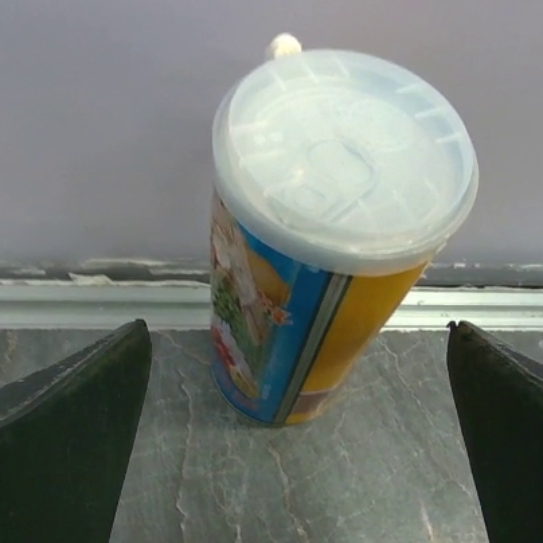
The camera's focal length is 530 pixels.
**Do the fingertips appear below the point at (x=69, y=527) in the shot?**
No.

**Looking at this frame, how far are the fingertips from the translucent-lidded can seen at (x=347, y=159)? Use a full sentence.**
Measured from the fingertips, the translucent-lidded can is 2.1 inches away.

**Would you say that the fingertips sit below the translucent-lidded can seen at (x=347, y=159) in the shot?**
Yes.

